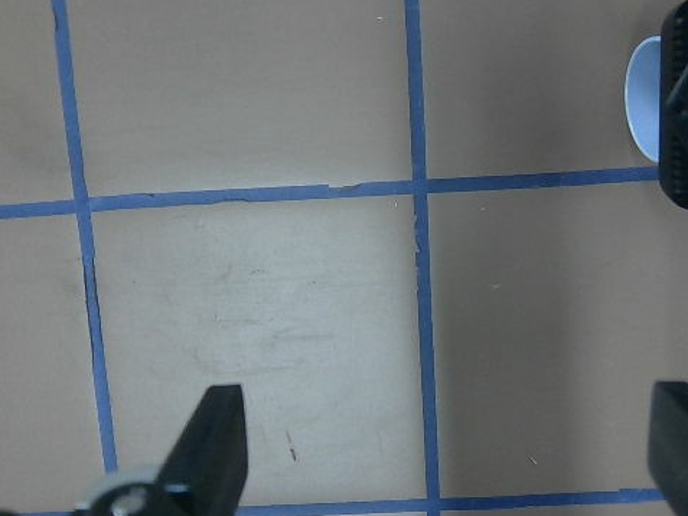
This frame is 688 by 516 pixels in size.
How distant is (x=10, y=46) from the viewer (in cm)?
47.2

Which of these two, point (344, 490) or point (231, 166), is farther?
point (344, 490)

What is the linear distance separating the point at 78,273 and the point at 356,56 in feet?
0.82

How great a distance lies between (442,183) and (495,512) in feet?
0.81

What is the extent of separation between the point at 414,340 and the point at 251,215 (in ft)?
0.48

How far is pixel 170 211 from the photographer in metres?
0.48

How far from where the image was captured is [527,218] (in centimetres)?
45.9

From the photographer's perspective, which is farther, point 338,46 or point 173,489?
point 338,46

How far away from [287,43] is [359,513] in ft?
1.12

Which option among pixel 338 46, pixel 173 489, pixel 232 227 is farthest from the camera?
pixel 232 227

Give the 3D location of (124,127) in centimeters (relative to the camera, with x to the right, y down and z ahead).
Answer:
(-15.0, -9.0, 47.5)

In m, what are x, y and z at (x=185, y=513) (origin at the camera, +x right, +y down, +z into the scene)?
(-0.025, 0.041, 0.112)

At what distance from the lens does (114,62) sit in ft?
1.53

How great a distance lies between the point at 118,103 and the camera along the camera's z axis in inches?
18.58

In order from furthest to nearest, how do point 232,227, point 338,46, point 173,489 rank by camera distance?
point 232,227
point 338,46
point 173,489

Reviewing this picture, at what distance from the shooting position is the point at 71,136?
479 mm

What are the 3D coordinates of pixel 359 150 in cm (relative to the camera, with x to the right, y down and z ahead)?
(1.1, -7.4, 46.2)

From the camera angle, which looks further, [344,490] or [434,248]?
[344,490]

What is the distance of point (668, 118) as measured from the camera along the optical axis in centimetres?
27.0

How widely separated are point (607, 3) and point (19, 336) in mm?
472

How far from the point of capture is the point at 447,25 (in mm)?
441

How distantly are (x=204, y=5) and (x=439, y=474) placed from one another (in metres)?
0.37

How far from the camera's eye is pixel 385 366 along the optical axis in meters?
0.49
